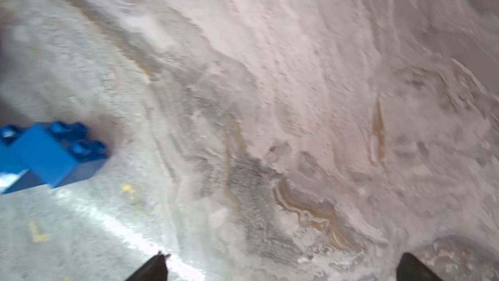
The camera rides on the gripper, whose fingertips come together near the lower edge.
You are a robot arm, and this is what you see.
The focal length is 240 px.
(1) How should I move, left or right, to get my gripper in line with the smaller blue lego brick seen at column 64, row 158?
Solution: Left.
(2) Would a 100 millimetres advance of the TCP along its approach vector fall short of the smaller blue lego brick seen at column 64, row 158?
Solution: No.
